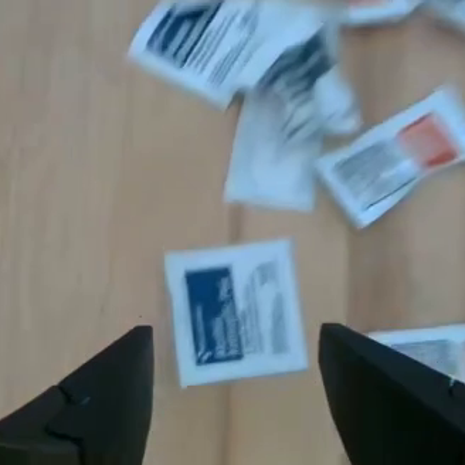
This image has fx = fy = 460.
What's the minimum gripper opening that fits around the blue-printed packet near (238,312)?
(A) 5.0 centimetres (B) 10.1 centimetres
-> (A) 5.0 centimetres
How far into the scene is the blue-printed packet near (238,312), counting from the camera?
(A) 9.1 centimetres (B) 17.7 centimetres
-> (B) 17.7 centimetres
